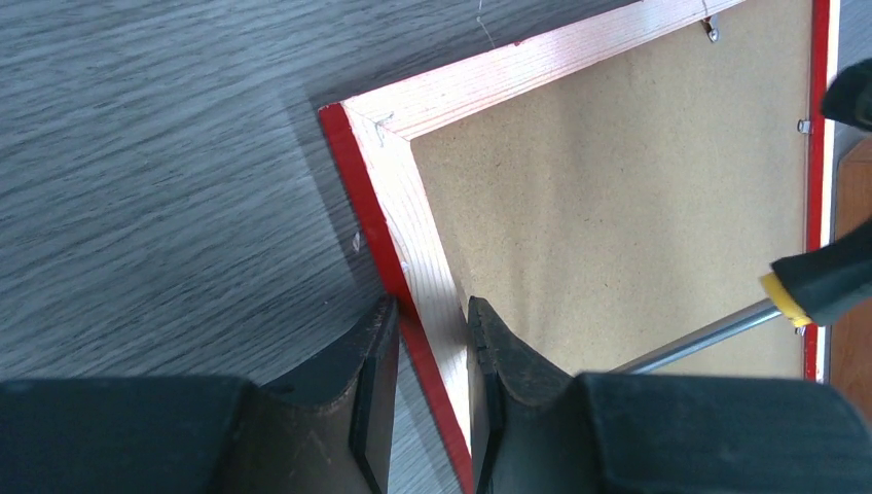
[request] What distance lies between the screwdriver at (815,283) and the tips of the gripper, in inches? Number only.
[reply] 4.3
